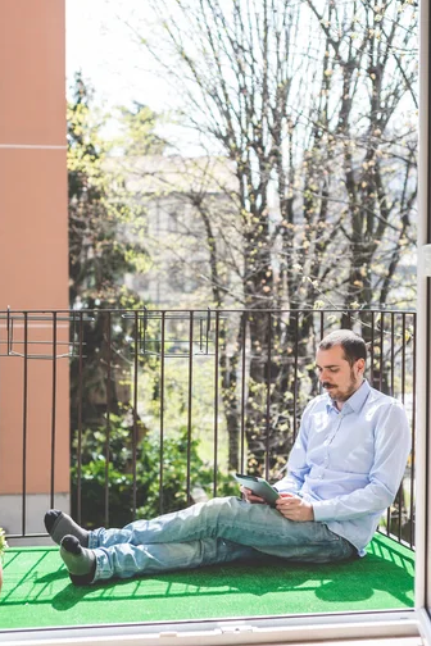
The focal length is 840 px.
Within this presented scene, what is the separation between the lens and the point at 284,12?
7.64 meters

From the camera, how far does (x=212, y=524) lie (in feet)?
10.1

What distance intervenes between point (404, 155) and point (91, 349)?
13.2 ft

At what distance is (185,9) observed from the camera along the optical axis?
806 centimetres

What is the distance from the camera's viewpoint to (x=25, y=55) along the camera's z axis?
831cm

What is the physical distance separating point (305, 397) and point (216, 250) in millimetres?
1809

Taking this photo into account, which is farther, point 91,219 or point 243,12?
point 91,219

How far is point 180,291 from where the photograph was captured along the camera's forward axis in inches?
371

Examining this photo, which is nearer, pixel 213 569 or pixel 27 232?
pixel 213 569

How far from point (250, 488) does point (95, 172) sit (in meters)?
6.97

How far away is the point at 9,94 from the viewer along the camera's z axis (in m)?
8.39

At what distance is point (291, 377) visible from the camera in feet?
27.0

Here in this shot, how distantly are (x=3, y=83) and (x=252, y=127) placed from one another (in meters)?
2.54

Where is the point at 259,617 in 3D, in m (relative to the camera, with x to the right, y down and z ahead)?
(0.13, 0.89, 2.55)

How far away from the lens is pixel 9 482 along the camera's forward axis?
8.51 m

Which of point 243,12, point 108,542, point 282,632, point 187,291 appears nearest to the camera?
point 282,632

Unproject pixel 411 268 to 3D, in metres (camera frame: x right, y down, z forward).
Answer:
(1.85, -0.52, 7.97)

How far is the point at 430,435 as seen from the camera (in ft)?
7.95

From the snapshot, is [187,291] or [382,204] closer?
[382,204]

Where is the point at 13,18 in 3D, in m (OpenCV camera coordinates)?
(-1.96, -2.96, 8.16)

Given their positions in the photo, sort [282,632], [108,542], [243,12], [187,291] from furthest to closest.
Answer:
[187,291], [243,12], [108,542], [282,632]

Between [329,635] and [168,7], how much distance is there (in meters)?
7.06

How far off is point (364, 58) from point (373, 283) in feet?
6.78
